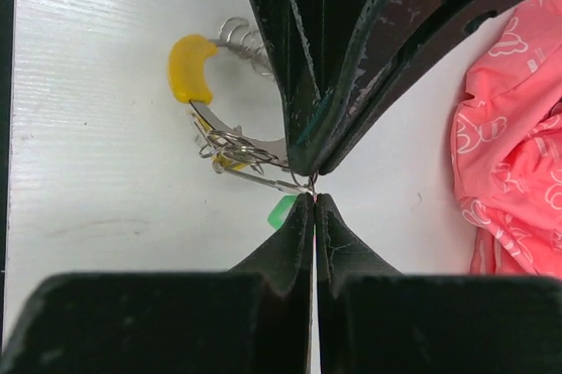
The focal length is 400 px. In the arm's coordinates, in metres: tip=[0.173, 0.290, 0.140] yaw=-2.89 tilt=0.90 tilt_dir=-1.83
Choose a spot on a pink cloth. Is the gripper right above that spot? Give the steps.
Pink cloth: pixel (548, 132)
Spot straight below the gripper: (212, 159)
Offset right in the picture ≈ 0.339 m
Offset up in the picture ≈ 0.009 m
Picture right, in the arm's axes = (cos(yaw), sin(yaw)) = (cos(-2.89), sin(-2.89)) = (-0.969, -0.249)
Picture up, in the arm's axes = (-sin(yaw), cos(yaw)) = (0.249, -0.969)
Move = offset right · picture right + offset up · picture up = 0.339 · (-0.969, -0.249) + 0.009 · (0.249, -0.969) = (-0.326, -0.093) m
Goal = tip + move = (0.173, 0.290) + (-0.326, -0.093) = (-0.153, 0.197) m
Length of the move = √((-0.326)² + (-0.093)²) = 0.339 m
Lined up (within 0.02 m)? 0.339 ≥ 0.02, so no
